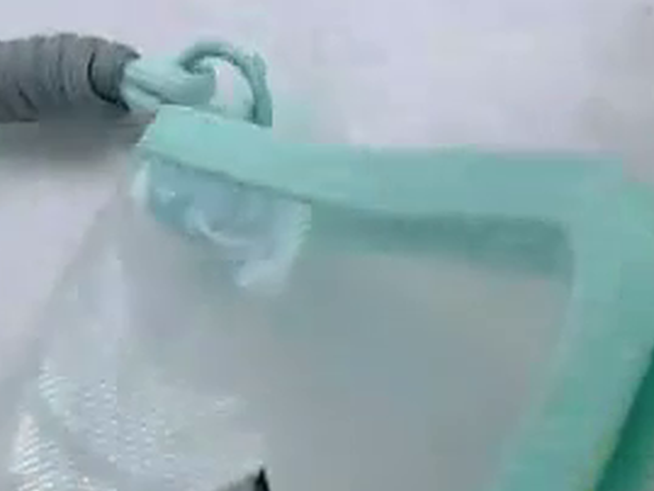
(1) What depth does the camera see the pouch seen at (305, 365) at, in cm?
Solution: around 16.9 cm
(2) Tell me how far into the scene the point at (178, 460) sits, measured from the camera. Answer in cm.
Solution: around 17.4 cm
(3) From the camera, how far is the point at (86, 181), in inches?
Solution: around 8.9 in
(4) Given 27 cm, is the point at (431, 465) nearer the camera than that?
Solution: yes
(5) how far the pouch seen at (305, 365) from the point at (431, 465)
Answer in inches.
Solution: around 1.0 in
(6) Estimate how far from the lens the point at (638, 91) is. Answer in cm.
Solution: around 19.1 cm
